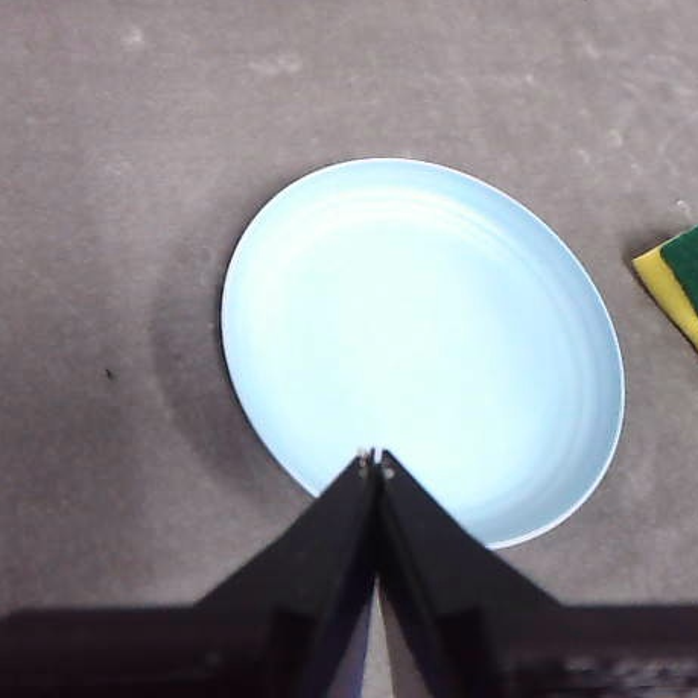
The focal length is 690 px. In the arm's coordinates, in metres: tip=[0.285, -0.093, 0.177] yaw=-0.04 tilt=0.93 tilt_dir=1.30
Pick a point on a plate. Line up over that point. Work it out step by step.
Plate: at (409, 317)
Where the gripper would land: (252, 613)
Error right in the image ~ 0.064 m
Error up in the image ~ 0.140 m
Image right, in the arm's axes = (cos(yaw), sin(yaw)) = (cos(-0.04), sin(-0.04)) = (0.999, -0.040)
Image up, in the arm's axes = (-sin(yaw), cos(yaw)) = (0.040, 0.999)
Move = error right * image right + error up * image up = 0.064 * (0.999, -0.040) + 0.140 * (0.040, 0.999) = (0.070, 0.137) m
New position = tip + move = (0.285, -0.093) + (0.070, 0.137) = (0.355, 0.044) m
Length of the move = sqrt(0.070**2 + 0.137**2) = 0.154 m
Lined up to begin with (within 0.02 m)? 0.154 >= 0.02, so no
